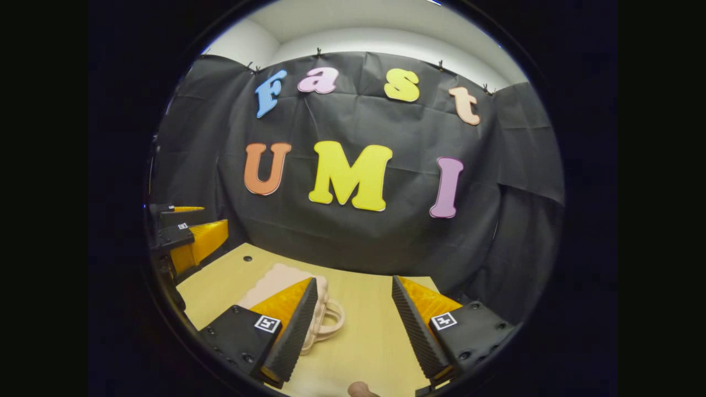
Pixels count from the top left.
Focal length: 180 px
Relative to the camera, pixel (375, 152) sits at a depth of seven hundred forty-nine millimetres.
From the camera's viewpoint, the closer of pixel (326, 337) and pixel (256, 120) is pixel (326, 337).
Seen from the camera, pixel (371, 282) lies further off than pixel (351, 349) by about four hundred eight millimetres.
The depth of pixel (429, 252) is eight hundred twenty-seven millimetres.
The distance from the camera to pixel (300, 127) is seven hundred seventy-three millimetres.
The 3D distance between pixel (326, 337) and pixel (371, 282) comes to four hundred twenty-three millimetres.
